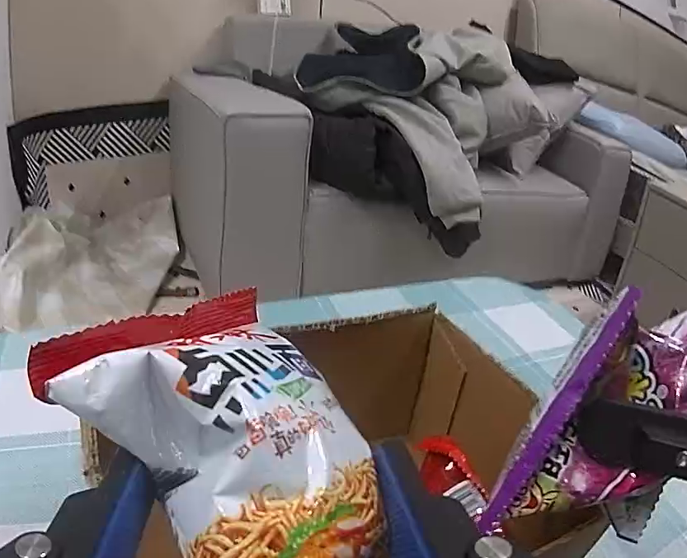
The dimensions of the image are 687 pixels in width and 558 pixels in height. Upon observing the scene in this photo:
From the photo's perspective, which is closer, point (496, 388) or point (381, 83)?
point (496, 388)

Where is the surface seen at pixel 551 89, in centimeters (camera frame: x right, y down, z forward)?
(75.5, -67.1, 162.2)

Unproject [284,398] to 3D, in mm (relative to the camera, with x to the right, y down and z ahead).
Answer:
(-13, 26, 111)

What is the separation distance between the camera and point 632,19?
95.00 inches

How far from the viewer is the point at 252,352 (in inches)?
4.69

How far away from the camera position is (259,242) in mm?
1155

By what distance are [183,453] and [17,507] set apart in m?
0.24

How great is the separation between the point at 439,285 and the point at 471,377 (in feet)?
1.01

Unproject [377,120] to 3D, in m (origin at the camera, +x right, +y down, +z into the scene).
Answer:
(0.088, -0.377, 1.183)

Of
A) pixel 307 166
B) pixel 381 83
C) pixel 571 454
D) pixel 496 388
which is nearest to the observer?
pixel 571 454

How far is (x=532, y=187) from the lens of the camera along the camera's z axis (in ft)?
5.00

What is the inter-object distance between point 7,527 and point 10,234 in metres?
1.37

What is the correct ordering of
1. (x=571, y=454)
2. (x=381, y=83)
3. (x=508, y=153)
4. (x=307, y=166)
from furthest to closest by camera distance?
(x=508, y=153) > (x=381, y=83) > (x=307, y=166) > (x=571, y=454)

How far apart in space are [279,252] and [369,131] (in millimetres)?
353

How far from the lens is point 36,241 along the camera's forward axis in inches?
49.73

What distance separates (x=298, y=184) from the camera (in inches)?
44.10

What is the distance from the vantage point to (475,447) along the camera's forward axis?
0.939 ft

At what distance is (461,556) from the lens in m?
0.07

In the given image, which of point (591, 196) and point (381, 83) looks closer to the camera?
point (381, 83)

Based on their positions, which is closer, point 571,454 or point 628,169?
point 571,454

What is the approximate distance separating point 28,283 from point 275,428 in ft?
4.38

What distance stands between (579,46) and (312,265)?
2.00 m

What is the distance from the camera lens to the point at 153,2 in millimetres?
1493
